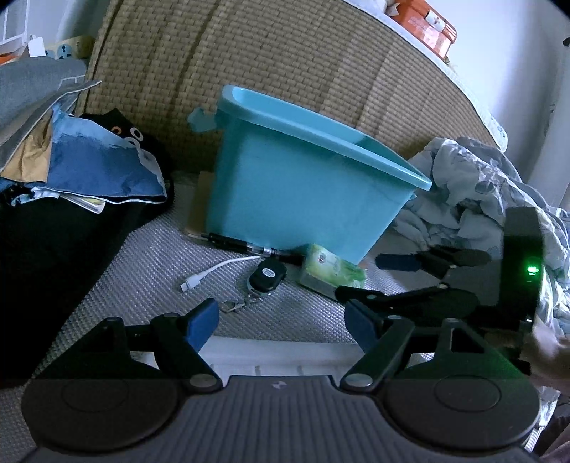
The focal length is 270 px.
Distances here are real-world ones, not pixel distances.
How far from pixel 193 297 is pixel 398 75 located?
0.558 meters

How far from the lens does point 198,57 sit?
0.346 metres

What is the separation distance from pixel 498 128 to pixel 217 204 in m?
0.904

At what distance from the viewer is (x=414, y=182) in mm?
263

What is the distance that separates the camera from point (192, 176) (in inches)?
16.21

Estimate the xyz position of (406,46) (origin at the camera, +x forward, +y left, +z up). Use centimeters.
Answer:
(41.1, -26.6, 40.9)

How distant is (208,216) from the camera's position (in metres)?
0.285

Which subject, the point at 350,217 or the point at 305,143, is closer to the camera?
the point at 305,143

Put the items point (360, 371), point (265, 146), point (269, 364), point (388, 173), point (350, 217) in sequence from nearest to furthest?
point (360, 371) < point (269, 364) < point (265, 146) < point (388, 173) < point (350, 217)

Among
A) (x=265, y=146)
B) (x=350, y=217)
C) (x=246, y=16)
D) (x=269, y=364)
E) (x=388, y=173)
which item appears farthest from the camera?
(x=246, y=16)

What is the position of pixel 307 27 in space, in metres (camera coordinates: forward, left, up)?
(0.362, -0.046, 0.376)

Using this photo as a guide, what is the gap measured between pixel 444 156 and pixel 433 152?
0.109 feet

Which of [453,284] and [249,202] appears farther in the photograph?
[249,202]

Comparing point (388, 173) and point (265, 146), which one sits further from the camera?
point (388, 173)

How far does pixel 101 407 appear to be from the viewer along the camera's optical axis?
0.133 feet

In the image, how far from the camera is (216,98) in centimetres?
39.3

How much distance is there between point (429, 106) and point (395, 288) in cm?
45.6

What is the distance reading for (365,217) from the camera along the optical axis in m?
0.299

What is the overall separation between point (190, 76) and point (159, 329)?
419mm

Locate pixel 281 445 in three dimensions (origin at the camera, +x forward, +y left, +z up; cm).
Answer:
(3.8, 0.0, -3.8)

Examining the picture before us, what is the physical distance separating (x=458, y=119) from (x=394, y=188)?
509 millimetres

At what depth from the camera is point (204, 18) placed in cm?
31.2

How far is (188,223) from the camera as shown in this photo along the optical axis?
0.997 ft
